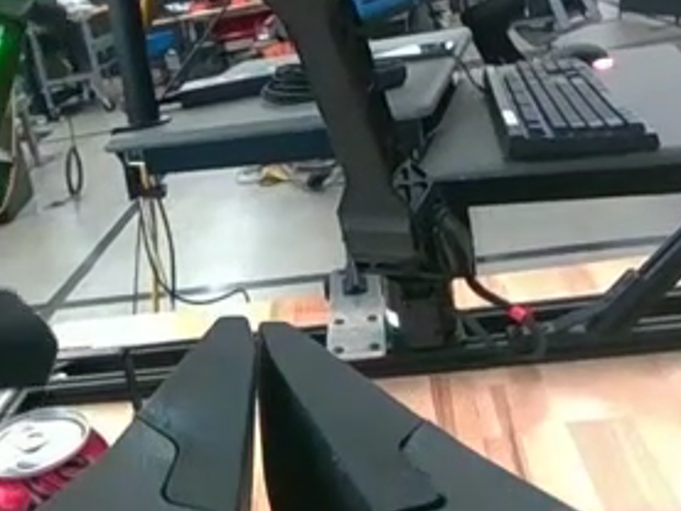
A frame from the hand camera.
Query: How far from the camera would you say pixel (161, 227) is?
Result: Approximately 130.0cm.
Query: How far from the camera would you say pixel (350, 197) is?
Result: Approximately 62.9cm.
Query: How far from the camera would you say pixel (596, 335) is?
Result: Approximately 67.8cm.
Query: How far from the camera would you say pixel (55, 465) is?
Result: Approximately 33.7cm.
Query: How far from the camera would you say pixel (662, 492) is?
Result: Approximately 53.6cm.
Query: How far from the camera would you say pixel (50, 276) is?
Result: Approximately 336.4cm.
